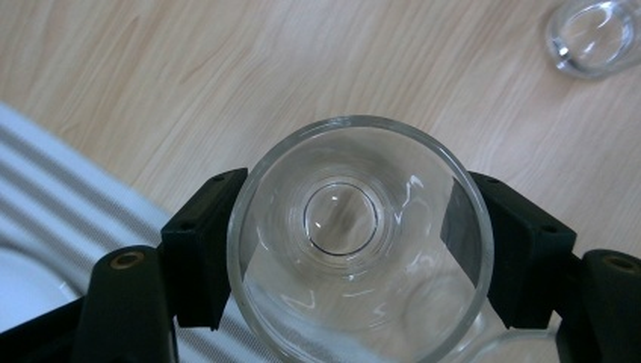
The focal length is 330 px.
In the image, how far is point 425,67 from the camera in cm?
22.4

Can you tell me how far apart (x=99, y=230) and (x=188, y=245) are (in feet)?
0.72

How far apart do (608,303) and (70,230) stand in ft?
0.99

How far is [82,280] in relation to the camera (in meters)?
0.24

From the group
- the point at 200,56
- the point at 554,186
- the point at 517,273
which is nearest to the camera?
the point at 517,273

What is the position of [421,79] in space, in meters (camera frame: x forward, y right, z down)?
(0.224, 0.069, -0.070)

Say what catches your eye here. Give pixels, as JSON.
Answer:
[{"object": "glass", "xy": [362, 241]}]

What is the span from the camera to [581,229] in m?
0.21

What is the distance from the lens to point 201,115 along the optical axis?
238 millimetres

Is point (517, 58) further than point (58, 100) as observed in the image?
No

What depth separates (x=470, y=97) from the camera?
0.723 feet

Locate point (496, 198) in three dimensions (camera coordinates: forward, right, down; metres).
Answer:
(0.085, 0.046, 0.004)

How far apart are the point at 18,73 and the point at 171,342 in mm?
314

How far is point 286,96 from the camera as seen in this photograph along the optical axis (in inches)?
9.16

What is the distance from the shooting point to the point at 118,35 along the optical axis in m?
0.25

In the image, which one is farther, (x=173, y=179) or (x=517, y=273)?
(x=173, y=179)

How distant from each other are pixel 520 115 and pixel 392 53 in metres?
0.10

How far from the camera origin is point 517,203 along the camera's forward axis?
0.270 feet
